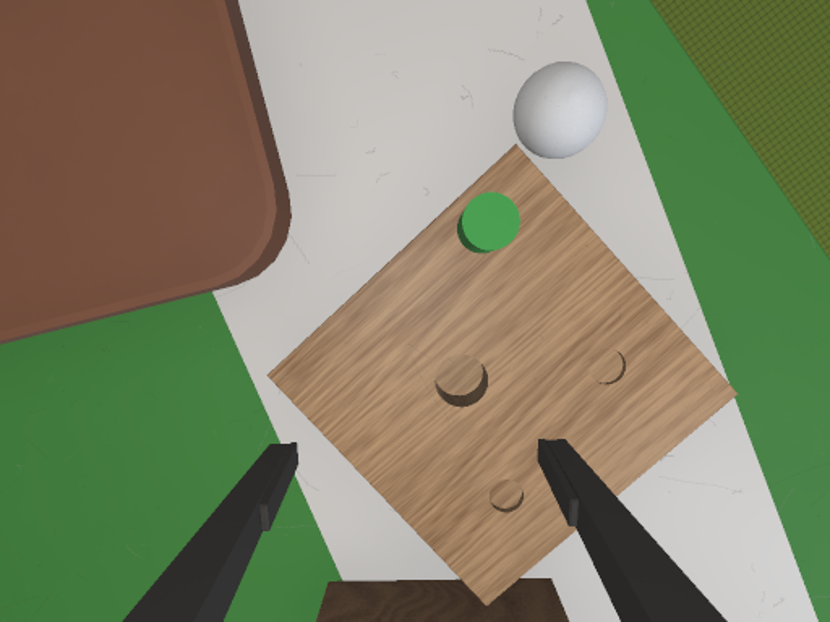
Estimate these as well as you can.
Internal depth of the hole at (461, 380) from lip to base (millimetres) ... 19
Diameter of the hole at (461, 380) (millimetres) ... 24
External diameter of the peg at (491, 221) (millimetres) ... 21
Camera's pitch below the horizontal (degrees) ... 85
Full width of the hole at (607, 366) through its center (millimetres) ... 16
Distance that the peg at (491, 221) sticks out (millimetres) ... 28
